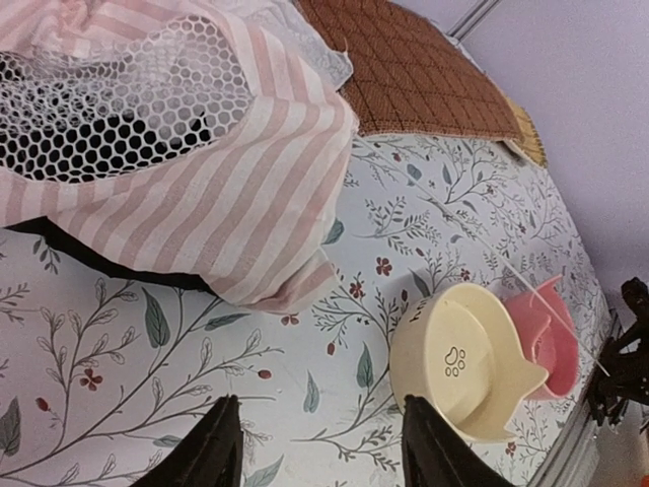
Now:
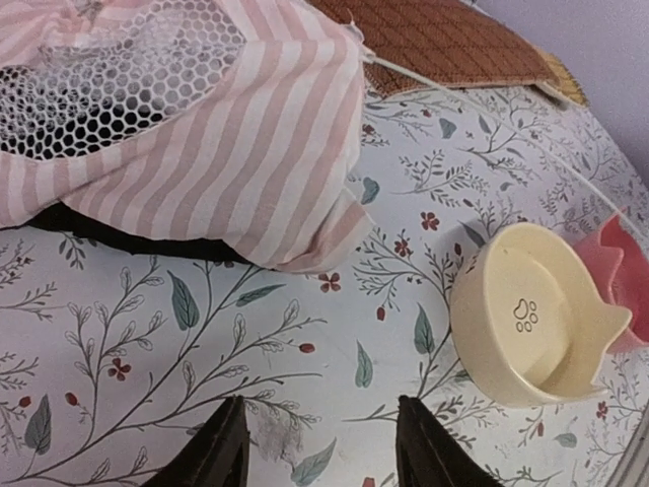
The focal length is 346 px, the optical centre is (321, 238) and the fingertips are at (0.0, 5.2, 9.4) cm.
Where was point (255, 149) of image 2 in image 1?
[240, 198]
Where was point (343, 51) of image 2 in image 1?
[340, 121]
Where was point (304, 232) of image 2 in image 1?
[276, 281]
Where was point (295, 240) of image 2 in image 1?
[267, 287]
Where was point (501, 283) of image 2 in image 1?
[438, 332]
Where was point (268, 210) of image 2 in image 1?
[249, 261]
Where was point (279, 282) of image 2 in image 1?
[245, 311]
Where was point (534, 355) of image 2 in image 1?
[457, 397]
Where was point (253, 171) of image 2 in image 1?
[237, 220]
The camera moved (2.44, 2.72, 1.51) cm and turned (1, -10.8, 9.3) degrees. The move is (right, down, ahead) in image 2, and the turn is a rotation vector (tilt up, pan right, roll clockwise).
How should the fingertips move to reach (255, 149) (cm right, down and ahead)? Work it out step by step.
Match in image 1: (240, 198)
Lens distortion: small
Corrected for the turn = (240, 198) rotated by (-1, 10.8, -9.3) degrees = (302, 213)
Disparity in y = 213 - 149 = 64 px
Pixels from centre = 213 - 238 = -25 px
Depth = (focal length * move down - pixels from centre * move ahead) / disparity = (346 * 2.72 - (-25) * 1.51) / 64 = (941.12 - (-37.75)) / 64 = 978.87 / 64 = 15.3 cm
Right of the camera ~ -3.0 cm
Down from the camera ~ -4.1 cm
Offset = (right, down, depth) - fingertips = (-3.0, -4.1, 15.3) - (0.0, 5.2, 9.4) = (-3.0, -9.3, 5.9) cm
Between the fingers? no
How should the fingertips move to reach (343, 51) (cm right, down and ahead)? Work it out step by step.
Match in image 1: (340, 121)
Lens distortion: too large to triangulate
Depth by eye ~ 16.0 cm
Right of the camera ~ 1.1 cm
Down from the camera ~ -9.6 cm
Offset = (right, down, depth) - fingertips = (1.1, -9.6, 16.0) - (0.0, 5.2, 9.4) = (1.1, -14.8, 6.6) cm
Between the fingers? no
